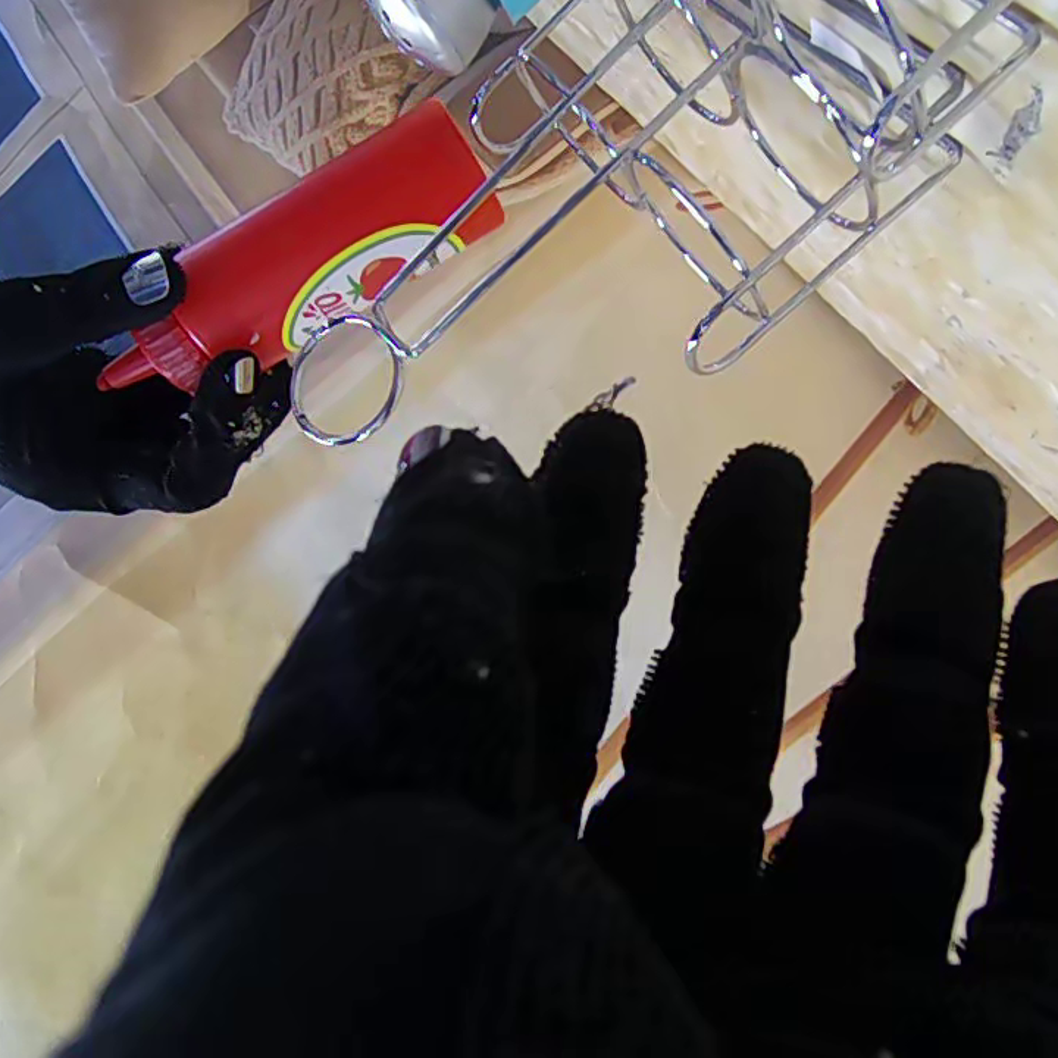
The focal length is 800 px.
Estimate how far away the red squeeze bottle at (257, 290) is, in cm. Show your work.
Physical span ≈ 15.7 cm
Opposite edges: (99, 387), (475, 157)
Span in pixels = √((475 − 99)² + (387 − 157)²) = 441 px
Depth = focal length × physical span ÷ span in pixels = 800 × 15.7 ÷ 441 = 28.5 cm
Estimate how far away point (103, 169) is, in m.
0.61
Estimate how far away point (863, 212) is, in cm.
30.7
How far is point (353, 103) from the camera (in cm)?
55.3
